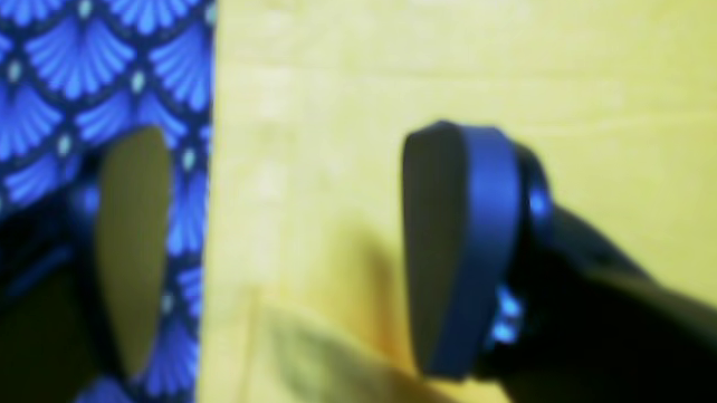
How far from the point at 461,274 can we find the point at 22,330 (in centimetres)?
5.8

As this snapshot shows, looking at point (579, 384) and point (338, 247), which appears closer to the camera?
point (579, 384)

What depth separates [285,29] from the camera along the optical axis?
159 millimetres

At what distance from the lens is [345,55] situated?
157mm

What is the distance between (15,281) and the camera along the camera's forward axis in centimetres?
7.0

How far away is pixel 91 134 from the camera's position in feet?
0.549

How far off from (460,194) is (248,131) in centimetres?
8.5

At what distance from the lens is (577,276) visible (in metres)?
0.080

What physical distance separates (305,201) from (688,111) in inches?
3.67

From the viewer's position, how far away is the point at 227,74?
0.159 meters

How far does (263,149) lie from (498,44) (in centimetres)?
6.5

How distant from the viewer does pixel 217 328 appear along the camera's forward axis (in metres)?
0.158

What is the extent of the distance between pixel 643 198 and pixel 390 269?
0.062 metres

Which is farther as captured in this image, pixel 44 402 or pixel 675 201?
pixel 675 201

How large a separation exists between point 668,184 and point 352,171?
0.074 m

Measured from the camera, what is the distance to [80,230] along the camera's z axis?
7.9 centimetres

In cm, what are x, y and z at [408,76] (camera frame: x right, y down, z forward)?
(1.2, -3.2, 15.6)

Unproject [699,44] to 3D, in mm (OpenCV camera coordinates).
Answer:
(79, -37, 151)

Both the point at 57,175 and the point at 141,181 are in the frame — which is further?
the point at 57,175

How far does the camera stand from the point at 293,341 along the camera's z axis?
157mm

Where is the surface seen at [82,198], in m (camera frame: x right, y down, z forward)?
(-0.039, 0.000, 0.081)
